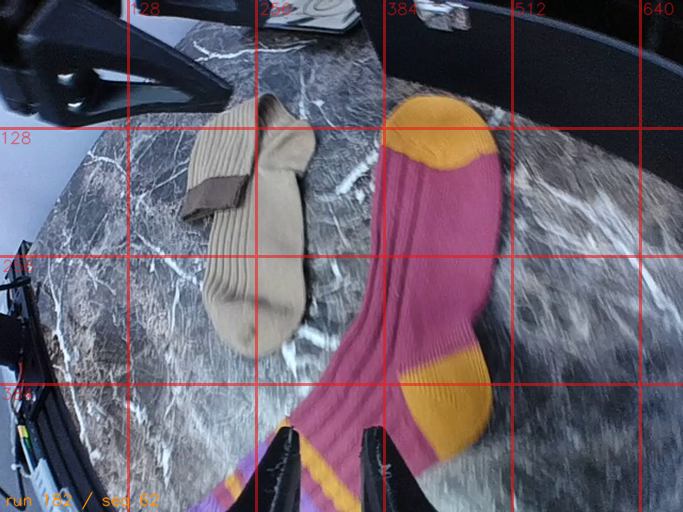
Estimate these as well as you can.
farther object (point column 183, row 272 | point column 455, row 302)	Point column 183, row 272
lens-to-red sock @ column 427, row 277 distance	0.179 m
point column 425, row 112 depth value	0.188 m
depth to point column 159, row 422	0.220 m
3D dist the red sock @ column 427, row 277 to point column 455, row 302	0.020 m
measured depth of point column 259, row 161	0.258 m
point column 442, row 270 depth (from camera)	0.178 m
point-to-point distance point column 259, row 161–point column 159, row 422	0.202 m
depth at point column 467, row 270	0.172 m
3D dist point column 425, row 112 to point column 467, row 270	0.090 m
